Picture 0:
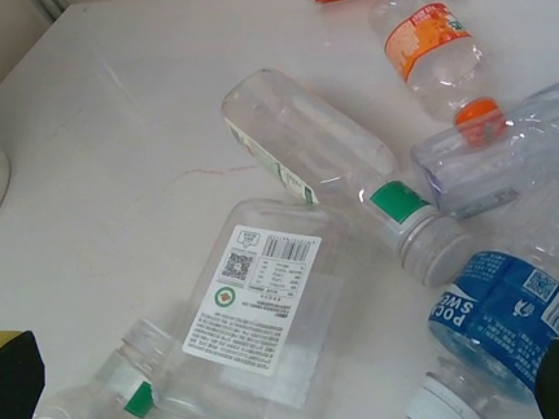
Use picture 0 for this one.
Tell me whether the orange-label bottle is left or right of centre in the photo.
right
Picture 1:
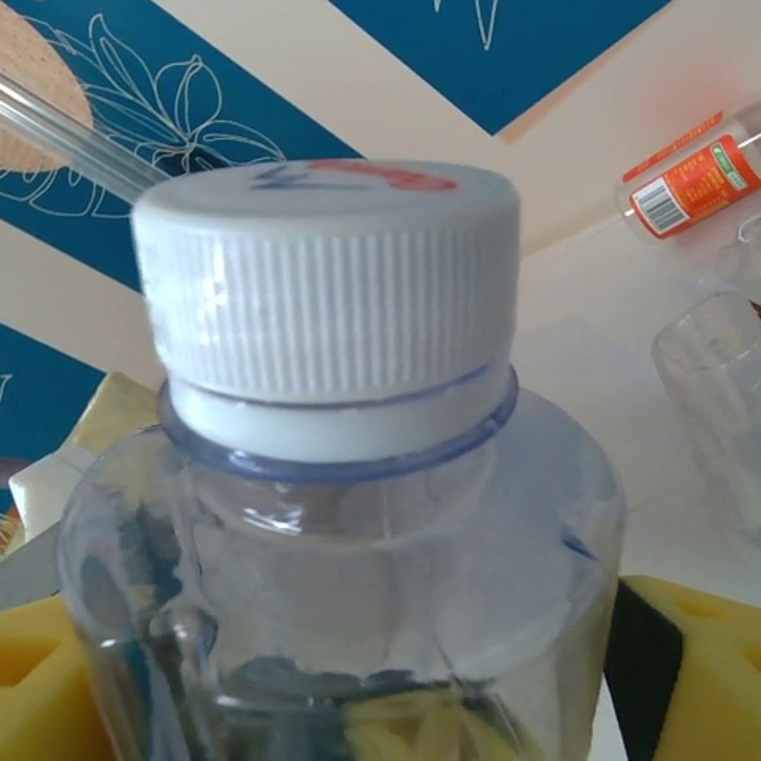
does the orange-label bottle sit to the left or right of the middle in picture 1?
right
